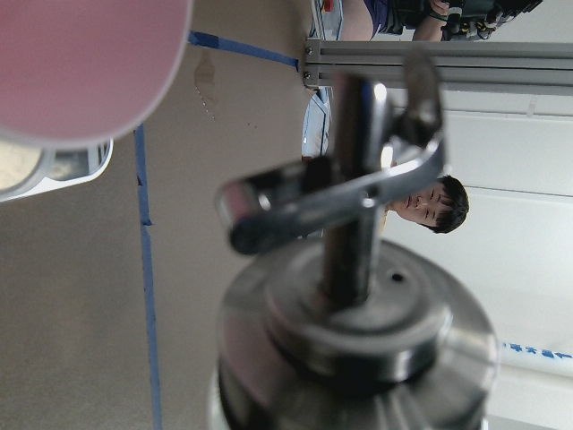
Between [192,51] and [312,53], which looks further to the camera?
[312,53]

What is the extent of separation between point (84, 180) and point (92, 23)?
12.7 cm

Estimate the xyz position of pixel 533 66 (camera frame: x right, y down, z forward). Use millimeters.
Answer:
(300, -179, 504)

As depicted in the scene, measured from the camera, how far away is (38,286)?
0.210 meters

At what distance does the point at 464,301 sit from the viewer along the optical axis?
0.139 meters

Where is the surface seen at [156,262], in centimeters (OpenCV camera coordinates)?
(-9.8, 3.6, 30.9)

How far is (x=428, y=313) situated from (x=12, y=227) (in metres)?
0.184

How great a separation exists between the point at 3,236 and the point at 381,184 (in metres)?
0.172

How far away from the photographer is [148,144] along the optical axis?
0.283 meters

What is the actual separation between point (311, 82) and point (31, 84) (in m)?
0.546

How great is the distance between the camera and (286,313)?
130mm

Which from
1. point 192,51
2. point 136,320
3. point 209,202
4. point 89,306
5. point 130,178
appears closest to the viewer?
point 89,306

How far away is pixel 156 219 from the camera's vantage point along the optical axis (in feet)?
0.993

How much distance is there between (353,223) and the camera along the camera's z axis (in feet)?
0.406

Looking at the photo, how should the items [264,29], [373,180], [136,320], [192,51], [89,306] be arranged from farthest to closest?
[264,29], [192,51], [136,320], [89,306], [373,180]

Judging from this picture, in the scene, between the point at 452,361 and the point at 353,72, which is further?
the point at 353,72

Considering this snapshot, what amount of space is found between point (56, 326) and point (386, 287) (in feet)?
0.601

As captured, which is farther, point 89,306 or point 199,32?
point 199,32

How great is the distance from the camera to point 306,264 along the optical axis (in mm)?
148

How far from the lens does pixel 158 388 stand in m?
0.333

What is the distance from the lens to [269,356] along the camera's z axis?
12.6 centimetres

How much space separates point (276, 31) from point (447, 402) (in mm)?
466

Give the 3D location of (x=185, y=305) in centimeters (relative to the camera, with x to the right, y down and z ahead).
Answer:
(-8.9, 8.0, 36.1)
